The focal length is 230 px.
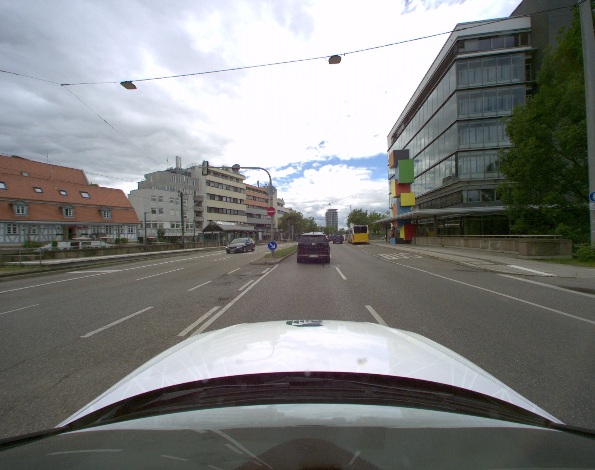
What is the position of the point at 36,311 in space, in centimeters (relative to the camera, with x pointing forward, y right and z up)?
(509, -574, -165)

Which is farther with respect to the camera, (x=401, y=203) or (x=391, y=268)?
(x=401, y=203)

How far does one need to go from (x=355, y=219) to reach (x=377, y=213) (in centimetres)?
1584

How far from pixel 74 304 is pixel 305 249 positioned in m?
8.54

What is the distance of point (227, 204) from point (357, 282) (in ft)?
229

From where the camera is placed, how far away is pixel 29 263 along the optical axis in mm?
14532

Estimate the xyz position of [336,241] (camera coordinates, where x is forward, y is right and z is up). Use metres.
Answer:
(43.12, 7.47, -1.17)

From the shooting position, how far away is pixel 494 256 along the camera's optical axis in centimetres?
1172

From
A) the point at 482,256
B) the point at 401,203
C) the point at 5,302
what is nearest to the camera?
the point at 5,302

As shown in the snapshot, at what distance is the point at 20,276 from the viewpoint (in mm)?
11224

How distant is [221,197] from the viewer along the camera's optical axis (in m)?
70.1

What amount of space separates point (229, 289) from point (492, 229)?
1890 inches

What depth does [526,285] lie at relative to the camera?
21.2ft

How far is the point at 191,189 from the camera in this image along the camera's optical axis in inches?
2489

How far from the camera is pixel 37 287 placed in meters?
8.06

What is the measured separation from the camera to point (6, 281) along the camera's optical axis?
9.59m

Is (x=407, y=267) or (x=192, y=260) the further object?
(x=192, y=260)

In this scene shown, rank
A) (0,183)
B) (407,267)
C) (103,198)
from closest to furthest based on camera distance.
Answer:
1. (407,267)
2. (0,183)
3. (103,198)

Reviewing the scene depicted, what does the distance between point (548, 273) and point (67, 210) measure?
53135 millimetres

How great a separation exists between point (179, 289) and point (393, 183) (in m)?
29.8

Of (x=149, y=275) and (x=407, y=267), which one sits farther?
(x=407, y=267)

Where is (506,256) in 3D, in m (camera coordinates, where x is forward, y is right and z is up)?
(11.73, 11.02, -1.11)

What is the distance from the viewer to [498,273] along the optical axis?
8.27 metres
